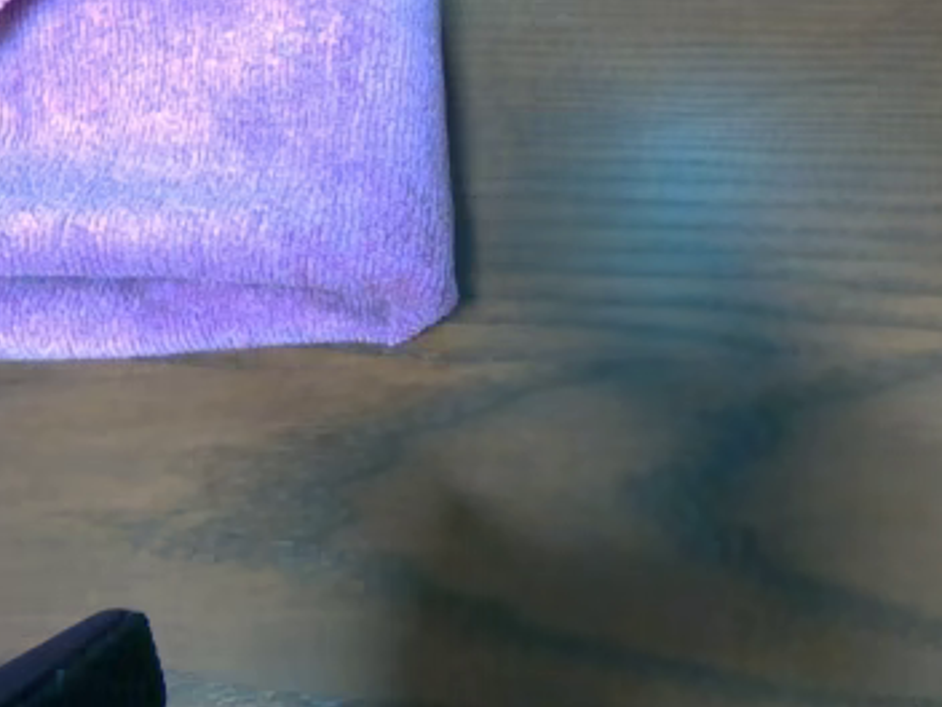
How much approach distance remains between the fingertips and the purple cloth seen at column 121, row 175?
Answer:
The gripper's remaining advance to be level with the purple cloth is 4.8 inches.
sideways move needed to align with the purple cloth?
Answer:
Compared with the fingertips, the purple cloth sits off to the side by 3.8 inches left.
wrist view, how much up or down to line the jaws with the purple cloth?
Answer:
The up/down offset of the purple cloth from the tool axis, in the gripper's frame, is 0.8 inches up.
